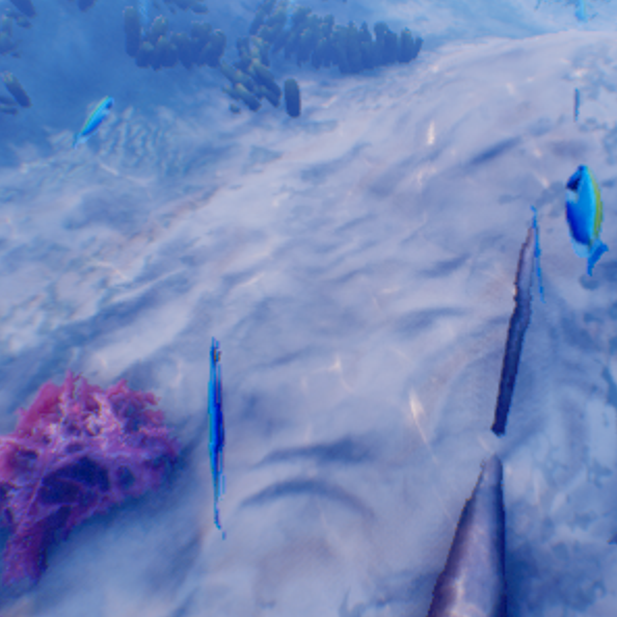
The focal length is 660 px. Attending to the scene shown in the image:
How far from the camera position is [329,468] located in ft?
18.3

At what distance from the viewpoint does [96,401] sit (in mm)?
5879

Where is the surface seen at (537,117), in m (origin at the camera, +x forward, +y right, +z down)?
(7.21, 2.63, -2.19)

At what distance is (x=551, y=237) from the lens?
6.39 meters

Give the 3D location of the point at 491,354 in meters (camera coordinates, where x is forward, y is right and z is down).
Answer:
(5.87, 1.69, 0.41)

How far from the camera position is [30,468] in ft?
18.6

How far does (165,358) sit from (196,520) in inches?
59.2

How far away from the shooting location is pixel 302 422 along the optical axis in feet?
19.1

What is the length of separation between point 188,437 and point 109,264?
225cm

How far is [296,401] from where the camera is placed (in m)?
5.91

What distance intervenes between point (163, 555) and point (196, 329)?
201cm

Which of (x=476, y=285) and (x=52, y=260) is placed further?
(x=52, y=260)

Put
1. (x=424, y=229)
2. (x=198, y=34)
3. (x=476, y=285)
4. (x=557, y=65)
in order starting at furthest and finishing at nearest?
(x=198, y=34)
(x=557, y=65)
(x=424, y=229)
(x=476, y=285)

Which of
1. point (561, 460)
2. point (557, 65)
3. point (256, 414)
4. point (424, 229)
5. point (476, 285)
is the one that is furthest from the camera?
point (557, 65)

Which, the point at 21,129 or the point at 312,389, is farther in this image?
the point at 21,129

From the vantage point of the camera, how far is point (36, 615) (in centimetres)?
528

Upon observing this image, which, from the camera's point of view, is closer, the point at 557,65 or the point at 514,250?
the point at 514,250

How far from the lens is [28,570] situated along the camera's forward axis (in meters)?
5.30

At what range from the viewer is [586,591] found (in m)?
5.01

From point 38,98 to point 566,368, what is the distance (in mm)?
7396

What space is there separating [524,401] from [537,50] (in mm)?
4927

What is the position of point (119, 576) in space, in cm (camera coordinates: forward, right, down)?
(541, -137, 202)

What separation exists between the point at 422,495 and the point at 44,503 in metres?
2.92
